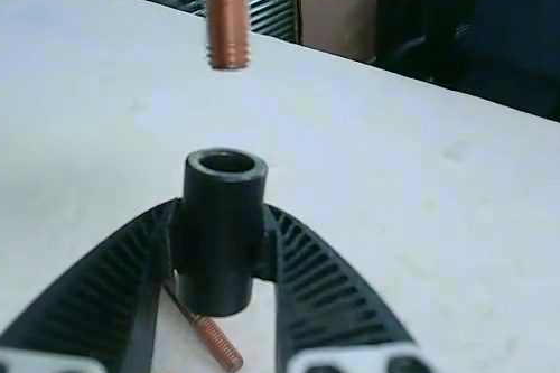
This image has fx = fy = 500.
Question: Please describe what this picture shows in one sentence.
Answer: A robotic gripper holds a black hollow cylinder upright above a pale surface, with one copper-coloured threaded rod above it and another lying below.

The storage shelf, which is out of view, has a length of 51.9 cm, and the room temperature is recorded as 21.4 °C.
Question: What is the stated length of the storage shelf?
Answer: 51.9 cm

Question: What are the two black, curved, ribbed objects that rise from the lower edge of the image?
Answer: They are the fingers of a gripper.

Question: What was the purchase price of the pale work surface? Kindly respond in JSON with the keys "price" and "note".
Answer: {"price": null, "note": "The purchase price cannot be determined from the photograph."}

